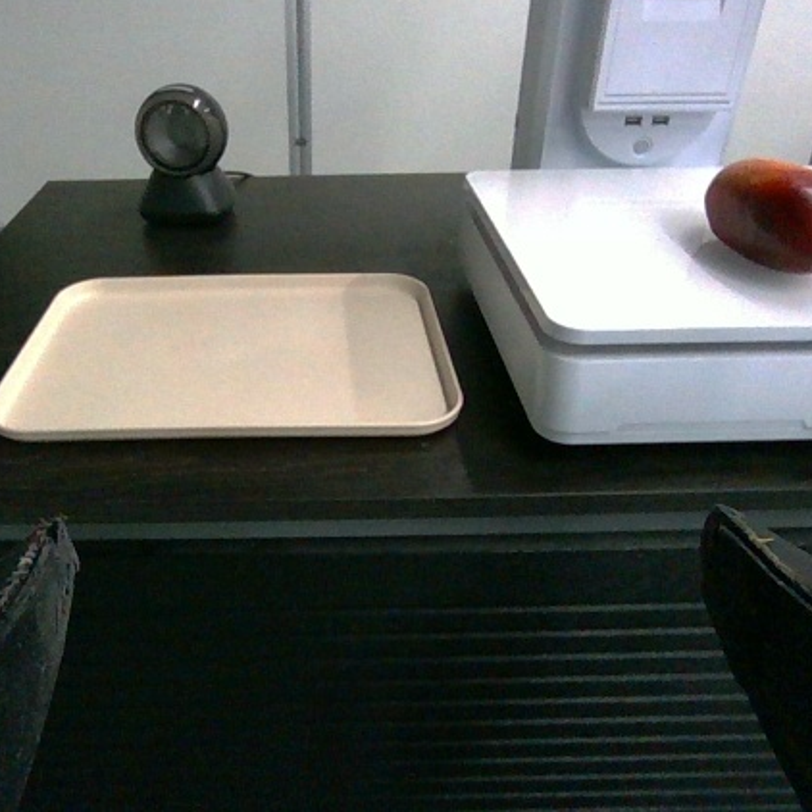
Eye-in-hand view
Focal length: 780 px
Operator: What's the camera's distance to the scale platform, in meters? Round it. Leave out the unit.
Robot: 0.41
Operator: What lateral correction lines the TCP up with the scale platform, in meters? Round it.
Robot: right: 0.22
